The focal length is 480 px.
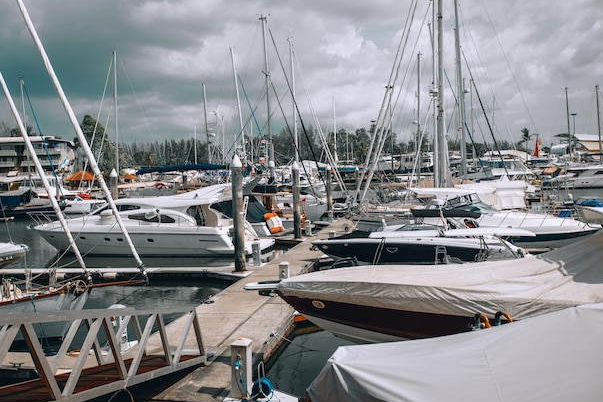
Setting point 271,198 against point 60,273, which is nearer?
point 60,273

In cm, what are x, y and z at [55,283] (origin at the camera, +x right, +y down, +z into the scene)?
(-543, 182, 1043)

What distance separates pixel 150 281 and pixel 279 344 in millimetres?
8464

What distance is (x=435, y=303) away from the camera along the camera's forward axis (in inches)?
271

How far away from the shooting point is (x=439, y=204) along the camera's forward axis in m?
17.5

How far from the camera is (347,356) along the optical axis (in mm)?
4547

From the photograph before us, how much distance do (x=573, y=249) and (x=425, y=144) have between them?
54.0 metres

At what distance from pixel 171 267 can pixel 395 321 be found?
41.6 ft

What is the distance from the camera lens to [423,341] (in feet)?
15.4

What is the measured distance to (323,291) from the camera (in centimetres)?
764

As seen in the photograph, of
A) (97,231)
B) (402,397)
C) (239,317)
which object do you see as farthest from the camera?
(97,231)

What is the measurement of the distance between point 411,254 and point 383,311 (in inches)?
212

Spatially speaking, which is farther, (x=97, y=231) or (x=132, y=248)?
(x=97, y=231)

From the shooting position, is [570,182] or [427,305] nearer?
[427,305]

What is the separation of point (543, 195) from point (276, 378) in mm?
27726

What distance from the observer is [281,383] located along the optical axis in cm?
851

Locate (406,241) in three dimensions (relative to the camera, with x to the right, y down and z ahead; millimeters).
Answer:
(2781, 1074, 12627)

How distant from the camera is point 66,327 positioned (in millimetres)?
10785

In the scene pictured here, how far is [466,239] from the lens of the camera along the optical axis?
42.5 feet

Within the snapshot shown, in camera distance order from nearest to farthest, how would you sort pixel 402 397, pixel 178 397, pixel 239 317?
1. pixel 402 397
2. pixel 178 397
3. pixel 239 317

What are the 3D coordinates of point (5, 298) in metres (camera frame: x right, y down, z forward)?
(-6.29, 2.07, 10.05)

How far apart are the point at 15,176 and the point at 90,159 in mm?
57458

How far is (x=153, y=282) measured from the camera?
635 inches
